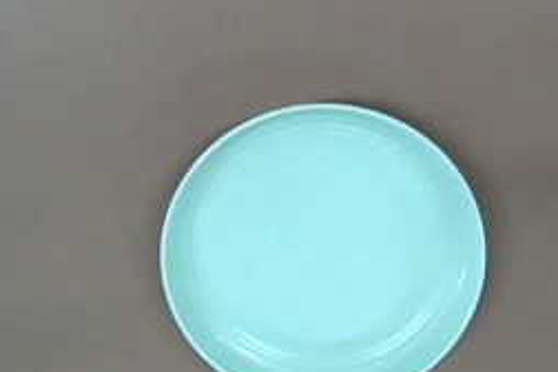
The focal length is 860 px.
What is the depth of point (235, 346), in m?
0.552
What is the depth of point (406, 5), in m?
0.506
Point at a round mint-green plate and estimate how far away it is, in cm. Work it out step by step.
Position in the image: (322, 235)
Opposite edges: (162, 255), (483, 255)
Span in the image = 483 - 162 = 321 px
True span ~ 19.7 cm
Depth = focal length * true span / span in the image = 860 * 19.7 / 321 = 52.8 cm
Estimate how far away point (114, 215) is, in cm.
54.0
